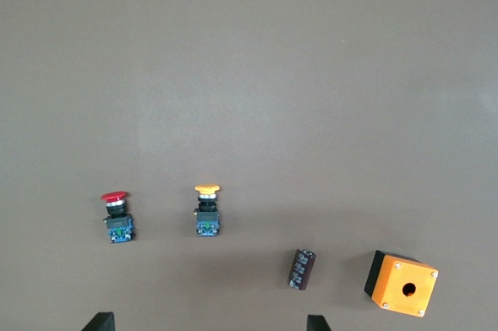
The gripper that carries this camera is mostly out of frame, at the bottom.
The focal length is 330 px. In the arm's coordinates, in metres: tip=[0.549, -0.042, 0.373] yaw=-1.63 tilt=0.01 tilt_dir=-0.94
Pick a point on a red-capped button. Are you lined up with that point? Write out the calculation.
Red-capped button: pixel (116, 196)
Going straight down, the gripper lands at: (225, 215)
Gap right in the image ≈ -0.165 m
Gap up in the image ≈ 0.036 m
Image right, in the arm's axes = (cos(yaw), sin(yaw)) = (cos(-1.63), sin(-1.63)) = (-0.059, -0.998)
Image up, in the arm's axes = (-sin(yaw), cos(yaw)) = (0.998, -0.059)
Move = gap right × image right + gap up × image up = -0.165 × (-0.059, -0.998) + 0.036 × (0.998, -0.059) = (0.046, 0.163) m
Target = tip + move = (0.549, -0.042) + (0.046, 0.163) = (0.595, 0.121) m
Distance to move = √(0.046² + 0.163²) = 0.169 m
Lined up (within 0.02 m)? 0.169 ≥ 0.02, so no
